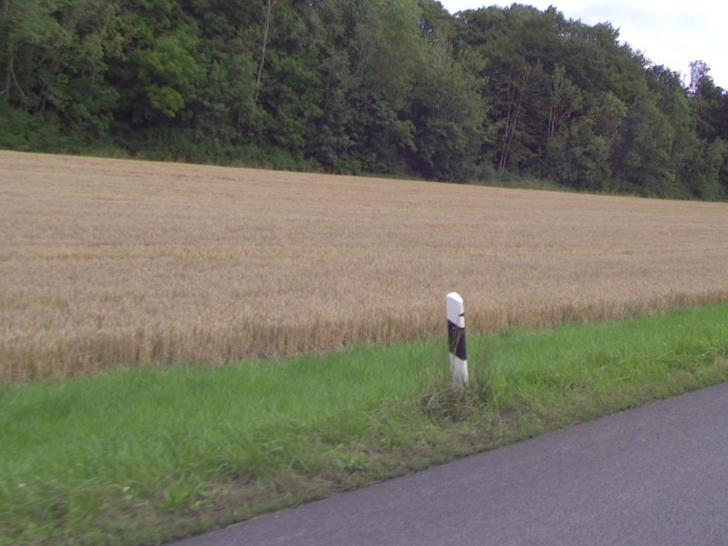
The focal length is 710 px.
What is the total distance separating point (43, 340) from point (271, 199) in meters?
26.1

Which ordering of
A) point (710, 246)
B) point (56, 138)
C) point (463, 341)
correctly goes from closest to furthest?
point (463, 341) → point (710, 246) → point (56, 138)

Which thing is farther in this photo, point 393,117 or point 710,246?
point 393,117

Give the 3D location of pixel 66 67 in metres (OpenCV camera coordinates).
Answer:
(-24.32, -16.32, 59.11)

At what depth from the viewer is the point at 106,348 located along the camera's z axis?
31.8 feet

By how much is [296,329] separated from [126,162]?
4451 cm

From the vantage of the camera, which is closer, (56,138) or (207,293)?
(207,293)

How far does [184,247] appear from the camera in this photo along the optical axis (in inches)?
705

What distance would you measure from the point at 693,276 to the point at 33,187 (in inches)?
972

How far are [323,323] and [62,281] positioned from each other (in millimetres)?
4905

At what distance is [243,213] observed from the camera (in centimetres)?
2665

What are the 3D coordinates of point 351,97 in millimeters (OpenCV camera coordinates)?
(-1261, -17612, 72879)

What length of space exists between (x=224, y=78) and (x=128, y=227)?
47.0 metres

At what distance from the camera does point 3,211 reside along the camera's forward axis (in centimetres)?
2056

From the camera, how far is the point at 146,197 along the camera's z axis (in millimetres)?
29500

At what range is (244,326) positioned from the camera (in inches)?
430

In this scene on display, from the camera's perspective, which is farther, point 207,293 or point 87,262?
point 87,262

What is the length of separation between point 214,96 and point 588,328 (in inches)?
2150

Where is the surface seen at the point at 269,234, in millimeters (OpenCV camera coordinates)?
(-2851, -1151, 21820)

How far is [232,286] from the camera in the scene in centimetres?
1397

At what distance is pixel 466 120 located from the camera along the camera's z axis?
78.2m

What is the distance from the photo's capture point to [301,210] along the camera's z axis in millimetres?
30750

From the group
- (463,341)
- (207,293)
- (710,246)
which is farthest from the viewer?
(710,246)
